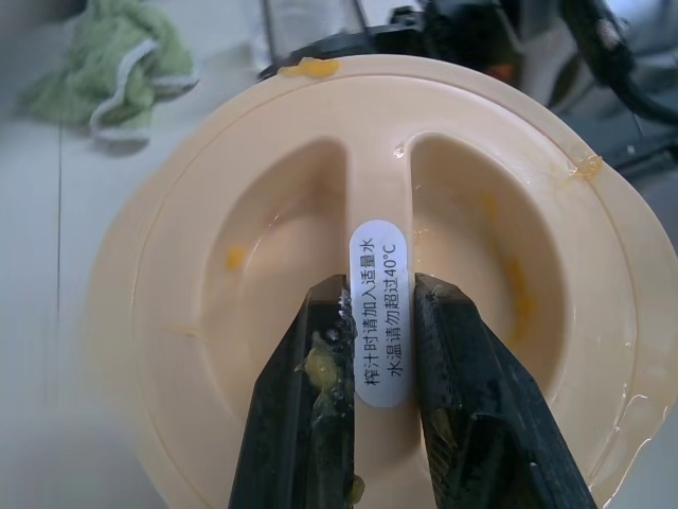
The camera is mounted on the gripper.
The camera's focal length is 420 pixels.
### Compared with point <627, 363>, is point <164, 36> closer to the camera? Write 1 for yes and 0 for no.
0

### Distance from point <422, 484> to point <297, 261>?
6.4 cm

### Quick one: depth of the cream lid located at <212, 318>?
10.5 cm

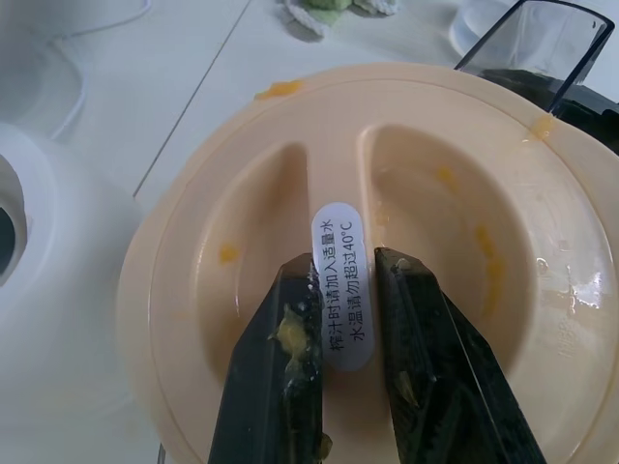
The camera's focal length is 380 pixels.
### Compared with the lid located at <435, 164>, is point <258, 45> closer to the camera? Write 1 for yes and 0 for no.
0

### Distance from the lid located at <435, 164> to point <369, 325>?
5.2 cm

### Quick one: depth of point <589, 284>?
8.8 cm

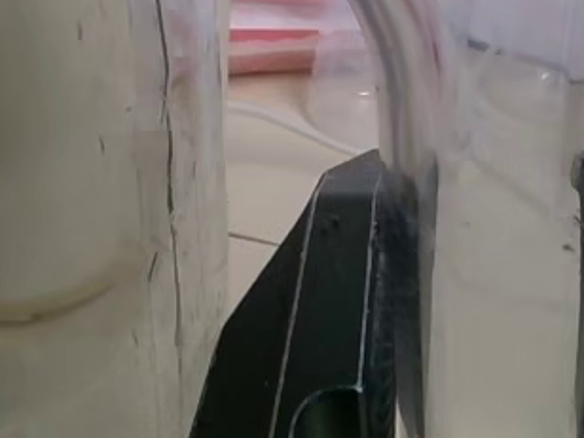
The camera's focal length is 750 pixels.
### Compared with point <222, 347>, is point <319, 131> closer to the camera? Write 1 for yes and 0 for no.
0

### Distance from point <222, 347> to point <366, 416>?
1.3 cm

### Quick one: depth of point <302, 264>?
7.0 cm

